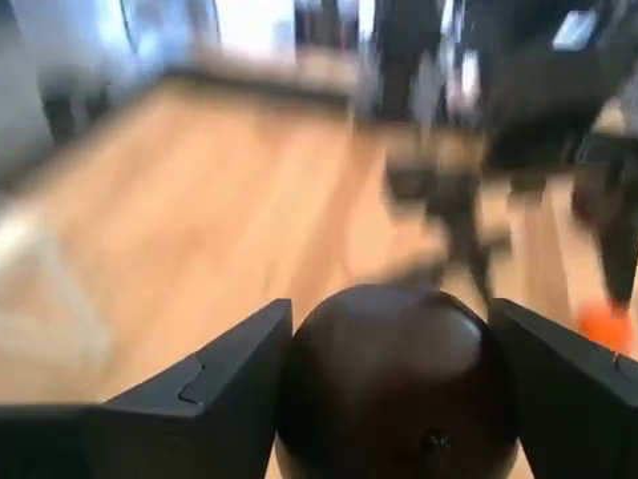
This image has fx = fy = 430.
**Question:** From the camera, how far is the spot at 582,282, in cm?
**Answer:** 41.0

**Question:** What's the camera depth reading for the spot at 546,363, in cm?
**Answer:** 7.5

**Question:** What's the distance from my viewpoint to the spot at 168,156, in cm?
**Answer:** 58.1

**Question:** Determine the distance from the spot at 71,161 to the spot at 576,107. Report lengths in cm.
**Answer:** 57.2

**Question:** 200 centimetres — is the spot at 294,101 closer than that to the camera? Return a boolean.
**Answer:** true

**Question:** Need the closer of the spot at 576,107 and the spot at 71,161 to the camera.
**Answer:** spot at 576,107

